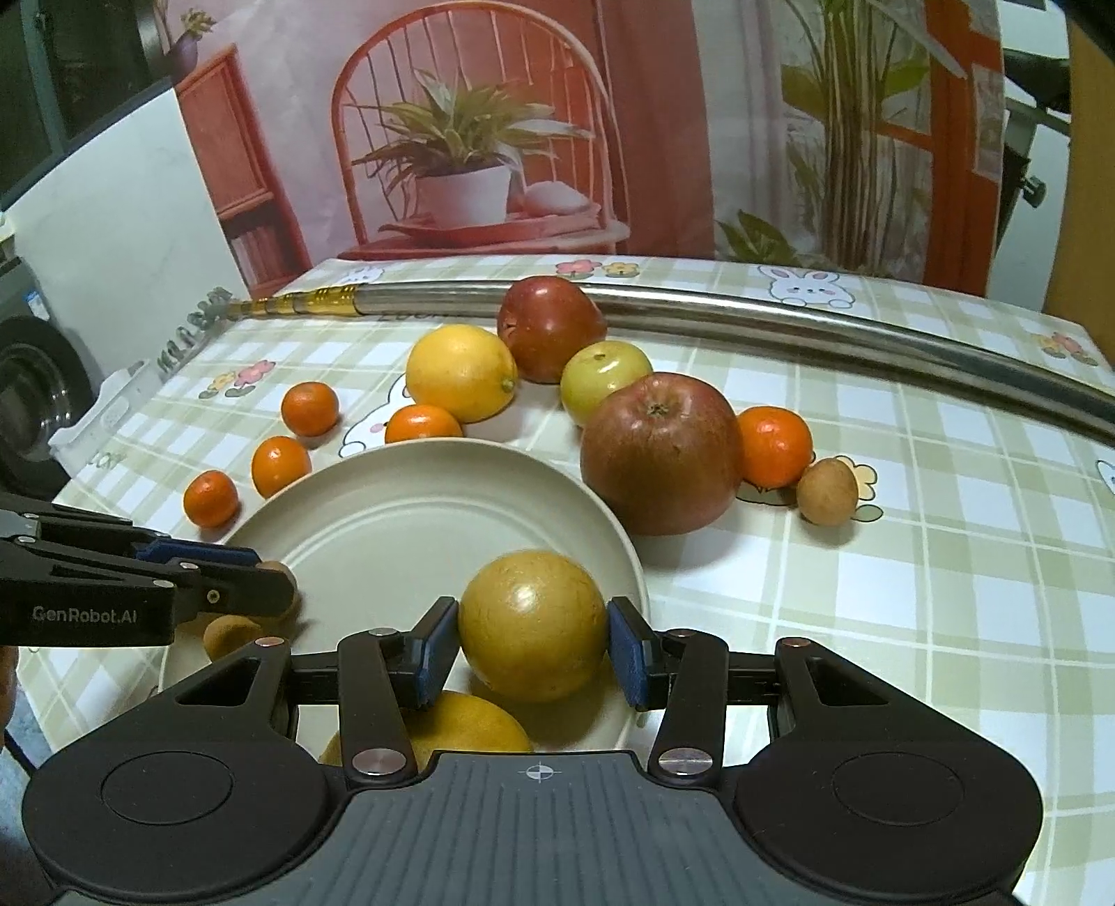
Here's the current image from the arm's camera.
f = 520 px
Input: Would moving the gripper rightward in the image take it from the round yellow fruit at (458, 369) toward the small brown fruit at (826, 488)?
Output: Yes.
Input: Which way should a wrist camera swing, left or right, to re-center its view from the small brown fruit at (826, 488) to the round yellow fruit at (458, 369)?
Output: Left.
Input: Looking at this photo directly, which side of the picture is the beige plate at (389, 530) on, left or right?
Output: Left.
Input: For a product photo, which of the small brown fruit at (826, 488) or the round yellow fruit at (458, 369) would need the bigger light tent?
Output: The round yellow fruit.
